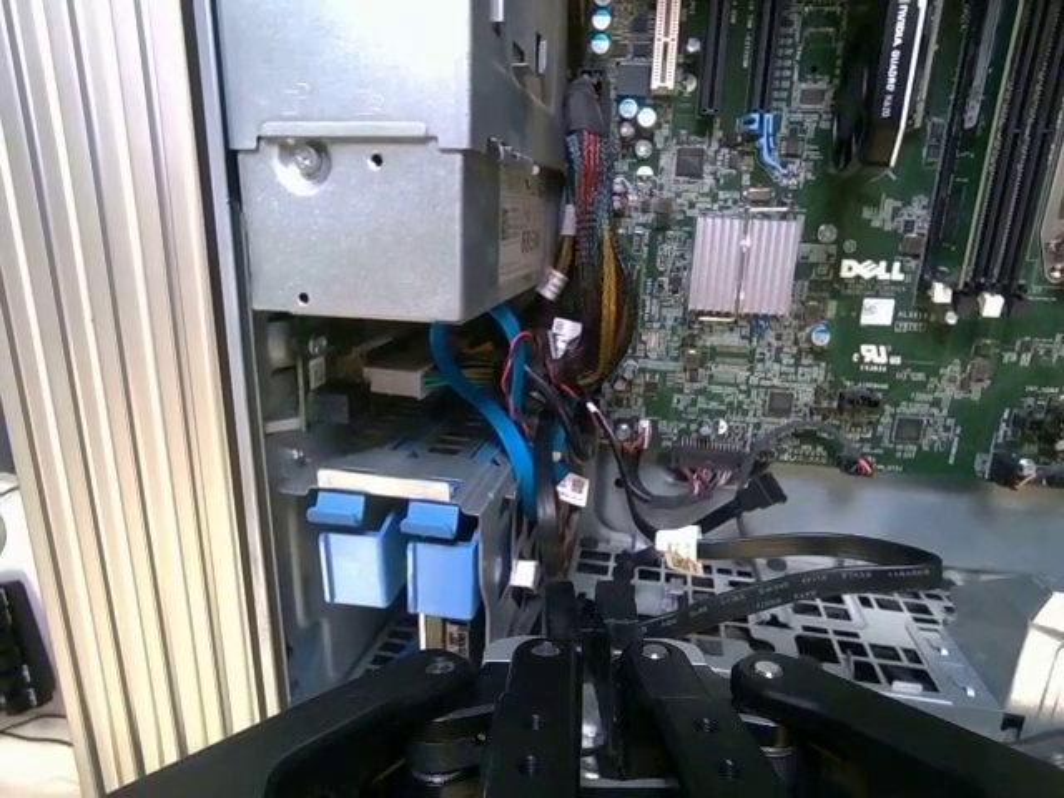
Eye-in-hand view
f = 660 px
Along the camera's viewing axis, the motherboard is 11 inches out.
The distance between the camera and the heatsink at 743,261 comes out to 11 inches.
